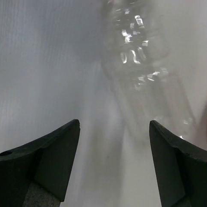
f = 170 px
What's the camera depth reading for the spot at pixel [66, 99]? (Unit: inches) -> 7.9 in.
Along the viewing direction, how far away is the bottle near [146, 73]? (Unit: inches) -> 8.2 in.
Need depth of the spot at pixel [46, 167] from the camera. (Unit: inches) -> 3.5 in.
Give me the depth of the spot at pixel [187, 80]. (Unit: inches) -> 8.6 in.
